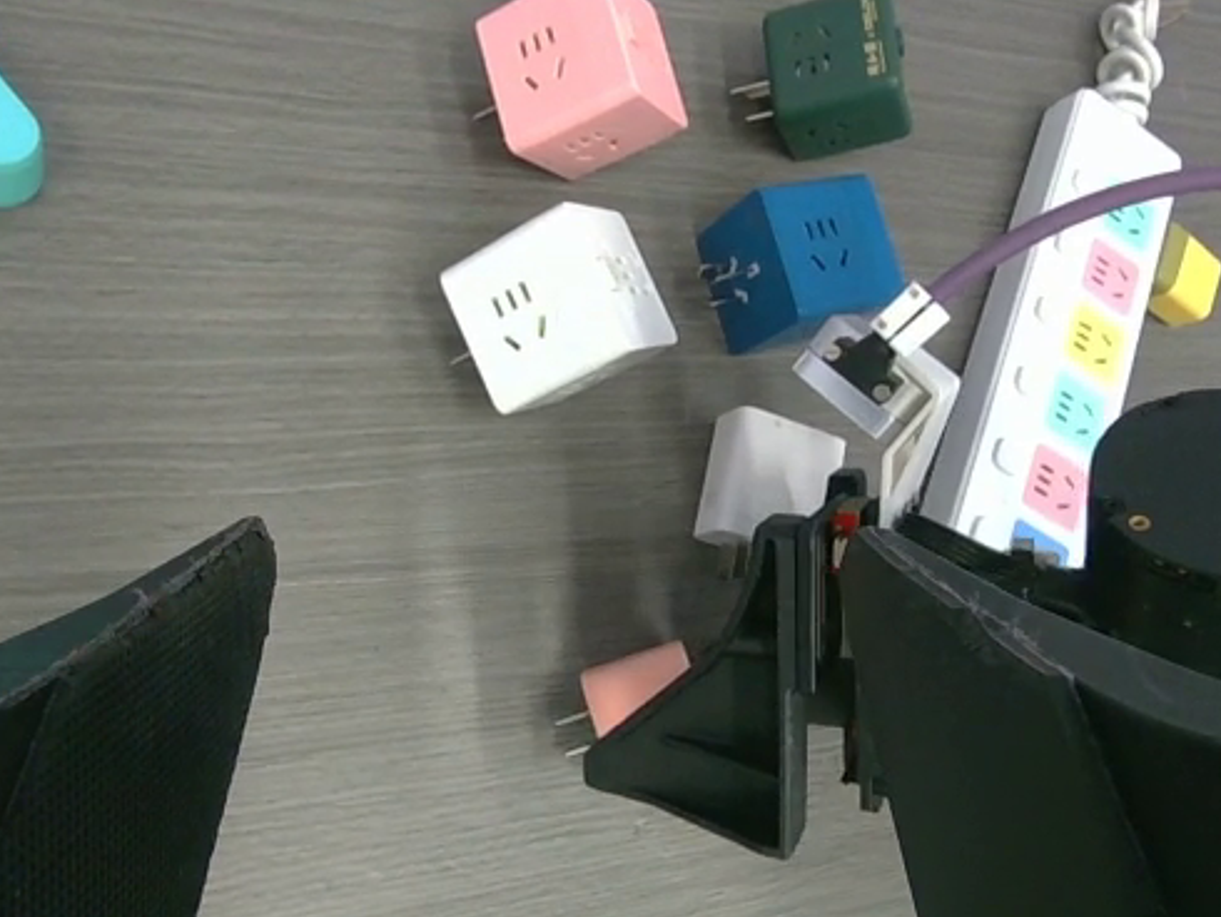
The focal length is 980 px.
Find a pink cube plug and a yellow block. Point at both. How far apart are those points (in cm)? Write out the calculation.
Pink cube plug: pixel (581, 78), depth ≈ 37.6 cm
Yellow block: pixel (1187, 275), depth ≈ 53.3 cm
Difference across the image ≈ 33.6 cm
Depth difference = 53.3 − 37.6 = 15.7 cm
Distance = √(difference across the image² + depth difference²) = √(33.6² + 15.7²) = 37.1 cm
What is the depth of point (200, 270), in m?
0.377
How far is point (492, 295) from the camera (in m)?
0.361
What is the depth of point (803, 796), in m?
0.292
